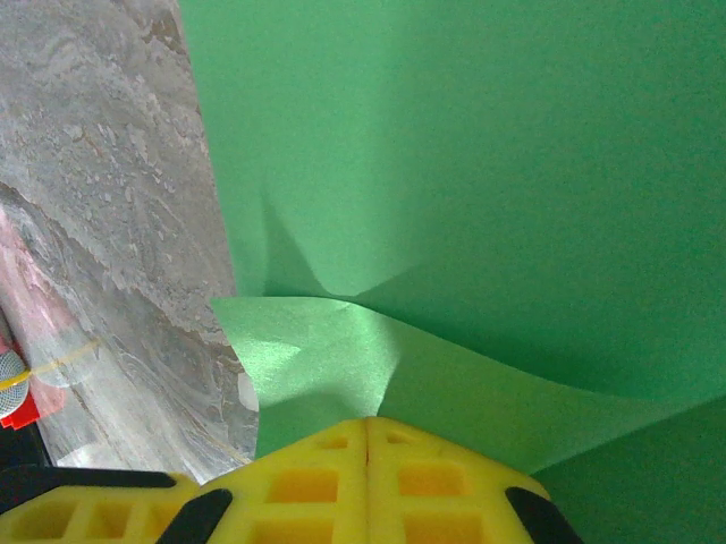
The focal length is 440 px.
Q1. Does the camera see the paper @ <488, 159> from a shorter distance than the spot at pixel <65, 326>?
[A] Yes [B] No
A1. A

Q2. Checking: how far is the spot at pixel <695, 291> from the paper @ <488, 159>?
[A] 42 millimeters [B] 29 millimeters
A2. B

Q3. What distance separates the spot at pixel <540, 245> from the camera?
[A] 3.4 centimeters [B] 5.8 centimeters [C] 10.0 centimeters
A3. B

